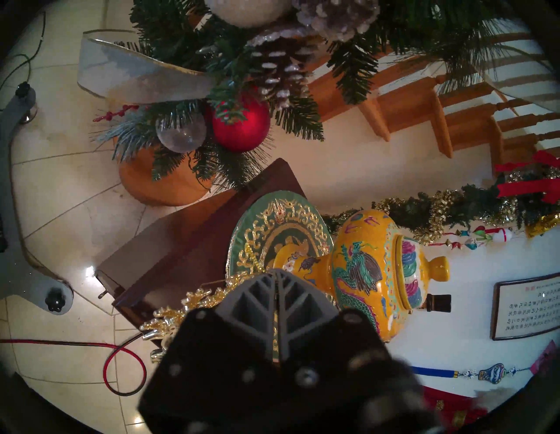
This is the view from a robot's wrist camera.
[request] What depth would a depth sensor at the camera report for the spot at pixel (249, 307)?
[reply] Roughly 3.1 inches.
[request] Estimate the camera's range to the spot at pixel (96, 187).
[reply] Roughly 26.9 inches.
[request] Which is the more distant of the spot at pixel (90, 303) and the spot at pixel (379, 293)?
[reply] The spot at pixel (90, 303).
